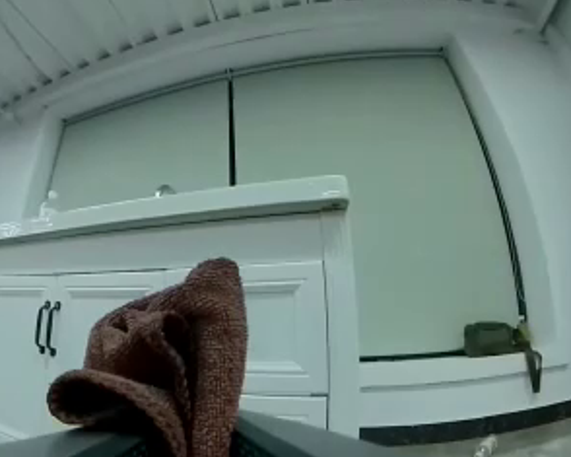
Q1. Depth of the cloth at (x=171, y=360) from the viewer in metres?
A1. Roughly 0.08 metres

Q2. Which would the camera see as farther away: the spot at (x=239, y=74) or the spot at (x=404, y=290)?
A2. The spot at (x=239, y=74)

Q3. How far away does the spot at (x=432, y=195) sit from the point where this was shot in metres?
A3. Roughly 1.82 metres

